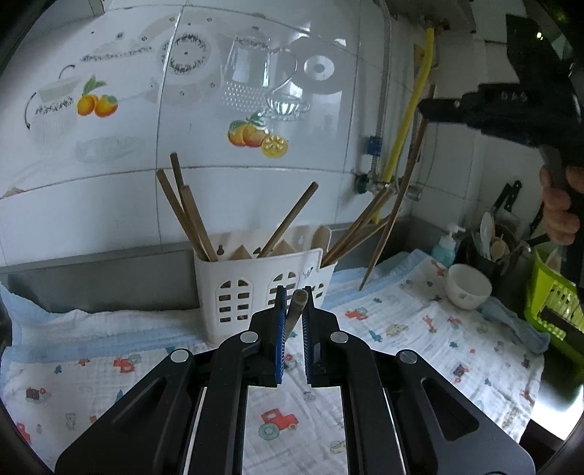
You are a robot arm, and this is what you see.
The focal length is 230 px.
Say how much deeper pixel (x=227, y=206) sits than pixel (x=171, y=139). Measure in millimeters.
83

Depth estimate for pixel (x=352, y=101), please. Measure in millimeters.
367

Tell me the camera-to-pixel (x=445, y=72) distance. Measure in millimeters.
407

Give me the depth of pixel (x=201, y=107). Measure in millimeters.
246

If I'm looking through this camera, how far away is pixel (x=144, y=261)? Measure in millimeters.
263

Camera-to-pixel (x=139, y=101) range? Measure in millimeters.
195

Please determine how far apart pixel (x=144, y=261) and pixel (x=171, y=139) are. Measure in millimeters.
170

